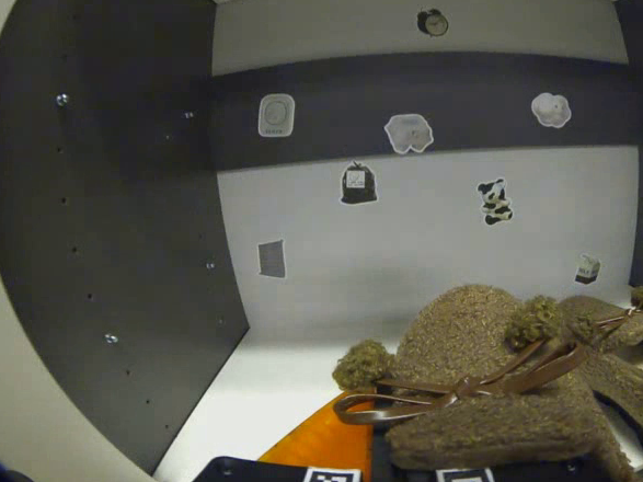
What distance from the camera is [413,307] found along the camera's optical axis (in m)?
0.420

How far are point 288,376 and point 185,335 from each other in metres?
0.102

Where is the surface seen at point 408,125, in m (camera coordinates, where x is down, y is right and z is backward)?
(-0.139, 0.088, -0.344)

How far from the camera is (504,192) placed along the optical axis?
0.355 meters

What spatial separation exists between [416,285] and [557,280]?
195 mm

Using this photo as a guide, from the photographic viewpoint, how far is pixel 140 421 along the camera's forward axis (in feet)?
0.627

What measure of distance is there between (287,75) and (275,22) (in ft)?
0.251

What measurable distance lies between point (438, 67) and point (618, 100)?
0.244 meters

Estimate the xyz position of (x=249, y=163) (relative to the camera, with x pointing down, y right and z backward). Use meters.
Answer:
(-0.095, -0.083, -0.379)

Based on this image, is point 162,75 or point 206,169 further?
point 206,169

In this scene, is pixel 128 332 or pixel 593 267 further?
pixel 593 267

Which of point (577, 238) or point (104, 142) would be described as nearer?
point (104, 142)

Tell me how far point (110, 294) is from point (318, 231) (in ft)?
0.812

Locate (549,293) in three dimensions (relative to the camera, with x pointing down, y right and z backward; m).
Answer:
(0.087, 0.299, -0.395)

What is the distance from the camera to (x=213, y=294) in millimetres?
362

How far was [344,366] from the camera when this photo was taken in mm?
147

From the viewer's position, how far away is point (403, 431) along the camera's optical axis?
0.089m

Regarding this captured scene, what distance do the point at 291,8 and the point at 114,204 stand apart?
0.297 m

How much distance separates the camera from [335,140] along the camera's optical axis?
14.16 inches

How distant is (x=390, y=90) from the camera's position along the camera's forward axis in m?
0.332

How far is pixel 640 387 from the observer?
0.138 metres
